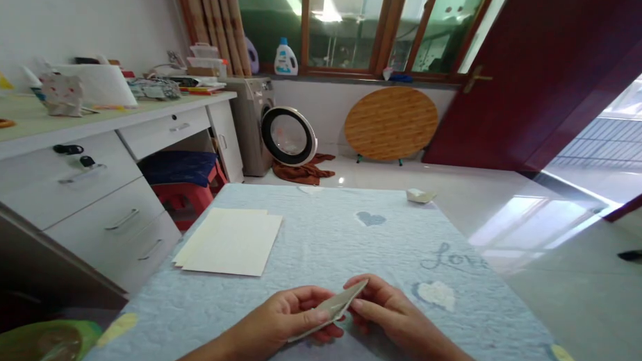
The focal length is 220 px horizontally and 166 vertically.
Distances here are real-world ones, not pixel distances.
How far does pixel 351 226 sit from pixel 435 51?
2.343m

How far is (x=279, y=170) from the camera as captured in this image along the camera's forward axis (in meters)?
1.860

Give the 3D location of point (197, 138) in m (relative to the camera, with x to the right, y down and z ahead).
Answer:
(-0.633, -0.284, 1.126)

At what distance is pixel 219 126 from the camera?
112.5 cm

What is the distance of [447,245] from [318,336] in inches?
13.65

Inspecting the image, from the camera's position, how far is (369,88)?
6.563 feet

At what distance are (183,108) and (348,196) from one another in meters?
0.761

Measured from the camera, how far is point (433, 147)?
2422 mm

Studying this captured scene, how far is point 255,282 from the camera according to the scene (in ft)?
1.091

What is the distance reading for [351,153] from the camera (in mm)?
2323

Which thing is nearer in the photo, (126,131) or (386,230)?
(386,230)

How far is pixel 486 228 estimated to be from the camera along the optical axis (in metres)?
4.040

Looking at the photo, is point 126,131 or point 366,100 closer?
point 126,131

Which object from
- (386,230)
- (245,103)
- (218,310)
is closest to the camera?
(218,310)

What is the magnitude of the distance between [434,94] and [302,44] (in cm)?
121.1

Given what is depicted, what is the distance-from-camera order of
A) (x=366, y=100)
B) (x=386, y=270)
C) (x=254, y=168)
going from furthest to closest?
(x=366, y=100) > (x=254, y=168) > (x=386, y=270)

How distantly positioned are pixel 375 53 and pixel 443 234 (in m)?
2.054

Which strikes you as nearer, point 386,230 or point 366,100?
point 386,230

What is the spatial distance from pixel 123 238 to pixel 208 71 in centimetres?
122.1

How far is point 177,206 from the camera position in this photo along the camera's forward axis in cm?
134.3

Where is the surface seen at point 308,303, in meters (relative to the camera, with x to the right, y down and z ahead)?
(-0.016, 0.217, 0.266)

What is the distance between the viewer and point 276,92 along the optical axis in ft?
6.314

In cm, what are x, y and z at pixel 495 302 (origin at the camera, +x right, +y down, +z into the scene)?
(28.3, 26.2, 33.2)
